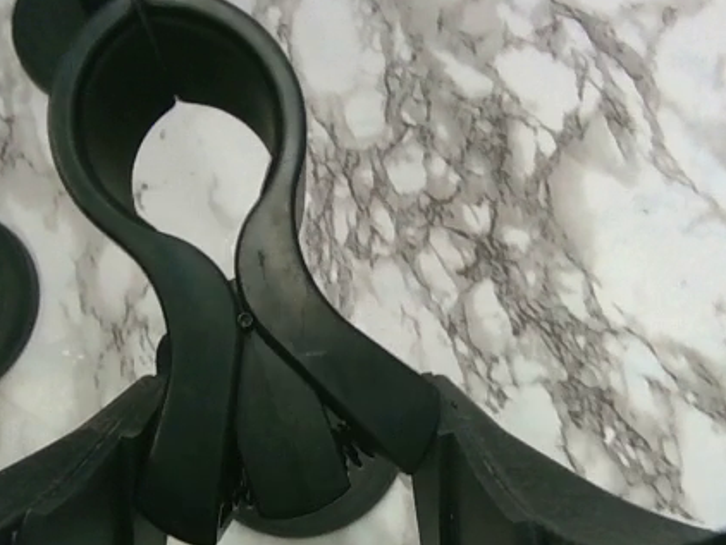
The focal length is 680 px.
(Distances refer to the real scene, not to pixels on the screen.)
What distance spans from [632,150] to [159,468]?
35.5 cm

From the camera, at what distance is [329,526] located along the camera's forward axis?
0.312 metres

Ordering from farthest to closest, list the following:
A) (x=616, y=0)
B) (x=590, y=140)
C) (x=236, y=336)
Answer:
(x=616, y=0), (x=590, y=140), (x=236, y=336)

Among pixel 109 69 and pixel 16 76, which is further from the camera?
pixel 16 76

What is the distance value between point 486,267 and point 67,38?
267 millimetres

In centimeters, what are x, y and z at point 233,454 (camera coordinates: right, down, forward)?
(-2.2, 3.0, 11.0)

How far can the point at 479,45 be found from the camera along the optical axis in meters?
0.409

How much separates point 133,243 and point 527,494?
0.074 m

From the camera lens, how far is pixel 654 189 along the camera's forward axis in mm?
384

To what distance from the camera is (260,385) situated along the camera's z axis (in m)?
0.111

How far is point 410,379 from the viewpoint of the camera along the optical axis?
0.112m

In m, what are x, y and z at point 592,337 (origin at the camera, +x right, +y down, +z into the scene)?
(0.119, 0.034, 0.355)

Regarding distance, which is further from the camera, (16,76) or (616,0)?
(616,0)

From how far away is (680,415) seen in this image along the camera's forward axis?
13.57 inches

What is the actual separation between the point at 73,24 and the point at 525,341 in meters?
0.307

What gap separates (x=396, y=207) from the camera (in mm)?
374

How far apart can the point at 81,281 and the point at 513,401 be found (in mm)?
234

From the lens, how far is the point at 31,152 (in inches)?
14.74

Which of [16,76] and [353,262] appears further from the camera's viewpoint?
[16,76]

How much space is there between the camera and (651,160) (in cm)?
39.0

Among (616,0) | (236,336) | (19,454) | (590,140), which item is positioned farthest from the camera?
(616,0)

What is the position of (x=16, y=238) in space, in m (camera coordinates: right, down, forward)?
(-0.186, -0.019, 0.352)

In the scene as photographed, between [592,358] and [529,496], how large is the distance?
11.38 inches
